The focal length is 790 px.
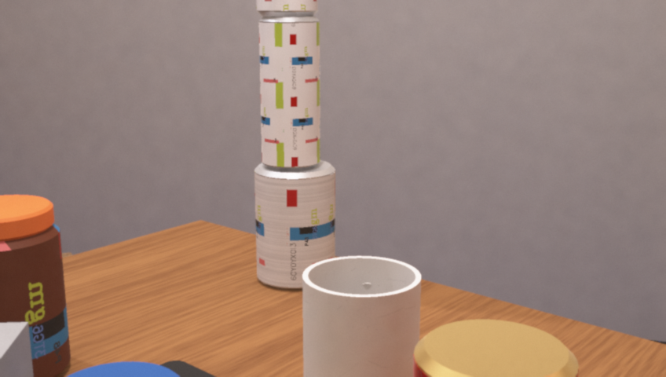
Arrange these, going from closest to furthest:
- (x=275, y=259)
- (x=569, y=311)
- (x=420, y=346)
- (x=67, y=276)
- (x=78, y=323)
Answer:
1. (x=420, y=346)
2. (x=78, y=323)
3. (x=275, y=259)
4. (x=67, y=276)
5. (x=569, y=311)

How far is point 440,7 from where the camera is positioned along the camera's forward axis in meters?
2.535

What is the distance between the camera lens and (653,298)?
253.4 centimetres

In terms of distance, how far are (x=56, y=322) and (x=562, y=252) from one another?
2.252 metres

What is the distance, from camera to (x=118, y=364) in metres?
0.371

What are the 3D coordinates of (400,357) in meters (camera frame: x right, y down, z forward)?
(0.038, 0.094, 0.442)

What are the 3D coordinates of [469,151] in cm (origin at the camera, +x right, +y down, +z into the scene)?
(44.8, -12.0, 261.1)

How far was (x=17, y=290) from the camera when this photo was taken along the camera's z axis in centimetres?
51.9

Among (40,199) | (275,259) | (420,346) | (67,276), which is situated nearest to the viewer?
(420,346)

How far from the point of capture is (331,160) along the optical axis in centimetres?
276.7

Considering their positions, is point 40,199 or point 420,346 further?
point 40,199

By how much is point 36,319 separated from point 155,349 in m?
0.103

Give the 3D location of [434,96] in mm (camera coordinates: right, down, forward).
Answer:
(334, -303, 2605)

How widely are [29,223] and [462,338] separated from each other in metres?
0.317

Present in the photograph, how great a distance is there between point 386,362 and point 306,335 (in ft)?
0.160

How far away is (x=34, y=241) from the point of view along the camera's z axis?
1.716ft

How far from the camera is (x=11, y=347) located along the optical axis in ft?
1.090

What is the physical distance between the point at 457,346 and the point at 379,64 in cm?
236.3

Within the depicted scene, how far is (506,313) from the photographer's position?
0.672 m

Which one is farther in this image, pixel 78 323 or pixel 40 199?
pixel 78 323

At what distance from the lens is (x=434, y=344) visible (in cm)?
32.7

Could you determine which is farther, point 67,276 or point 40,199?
point 67,276

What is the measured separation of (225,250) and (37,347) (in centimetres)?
31.9
